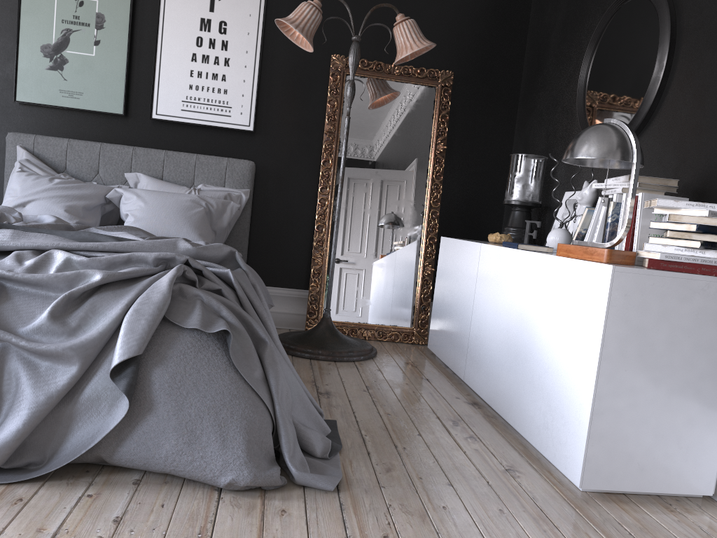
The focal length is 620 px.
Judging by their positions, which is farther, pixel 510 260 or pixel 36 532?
pixel 510 260

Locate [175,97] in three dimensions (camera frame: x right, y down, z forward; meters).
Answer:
(-1.39, -1.40, 4.71)

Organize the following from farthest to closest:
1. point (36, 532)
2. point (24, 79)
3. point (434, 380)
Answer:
point (24, 79), point (434, 380), point (36, 532)

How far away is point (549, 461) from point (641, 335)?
74 cm

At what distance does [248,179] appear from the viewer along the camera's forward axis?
187 inches

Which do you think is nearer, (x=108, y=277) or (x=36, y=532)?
(x=36, y=532)

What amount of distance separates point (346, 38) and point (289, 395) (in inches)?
135

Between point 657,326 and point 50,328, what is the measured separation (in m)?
2.16

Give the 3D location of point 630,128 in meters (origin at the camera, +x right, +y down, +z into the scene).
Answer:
(1.09, -0.61, 2.48)

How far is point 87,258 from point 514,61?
12.9ft

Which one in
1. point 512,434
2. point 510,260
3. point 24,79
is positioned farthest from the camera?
point 24,79

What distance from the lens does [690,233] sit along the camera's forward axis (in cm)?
233

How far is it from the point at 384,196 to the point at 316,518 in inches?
130

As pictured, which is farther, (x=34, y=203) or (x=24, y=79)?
(x=24, y=79)

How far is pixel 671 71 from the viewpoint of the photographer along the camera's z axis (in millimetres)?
3088

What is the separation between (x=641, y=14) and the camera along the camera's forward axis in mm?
3346

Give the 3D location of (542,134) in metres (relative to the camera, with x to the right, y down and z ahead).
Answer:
(1.35, -1.08, 4.57)

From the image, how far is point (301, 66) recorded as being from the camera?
15.9 ft

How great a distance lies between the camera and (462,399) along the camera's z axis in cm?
351

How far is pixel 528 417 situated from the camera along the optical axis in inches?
111

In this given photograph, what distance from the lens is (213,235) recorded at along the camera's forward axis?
436cm

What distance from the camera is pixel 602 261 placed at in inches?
97.1

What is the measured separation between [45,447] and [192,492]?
523 mm
